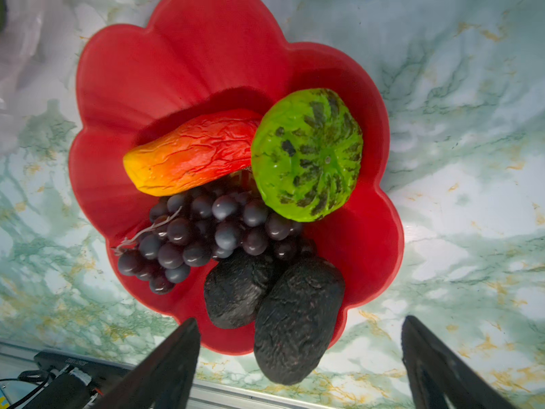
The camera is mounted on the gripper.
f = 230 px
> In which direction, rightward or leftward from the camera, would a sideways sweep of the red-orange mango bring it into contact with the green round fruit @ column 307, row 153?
rightward
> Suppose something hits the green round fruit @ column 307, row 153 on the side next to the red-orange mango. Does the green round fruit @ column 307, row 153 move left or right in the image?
right
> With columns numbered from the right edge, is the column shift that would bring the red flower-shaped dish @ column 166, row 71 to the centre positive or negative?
negative
